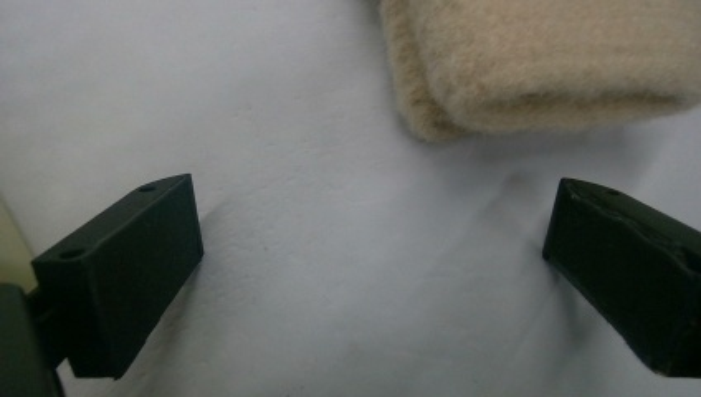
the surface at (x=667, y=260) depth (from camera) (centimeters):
5.7
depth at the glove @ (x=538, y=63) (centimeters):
7.7
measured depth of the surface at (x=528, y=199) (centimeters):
10.5
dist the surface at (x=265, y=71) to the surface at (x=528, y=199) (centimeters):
9.3
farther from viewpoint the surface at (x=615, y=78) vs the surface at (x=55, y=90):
surface at (x=55, y=90)
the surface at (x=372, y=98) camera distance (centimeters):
11.8
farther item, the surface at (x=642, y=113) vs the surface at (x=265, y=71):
surface at (x=265, y=71)
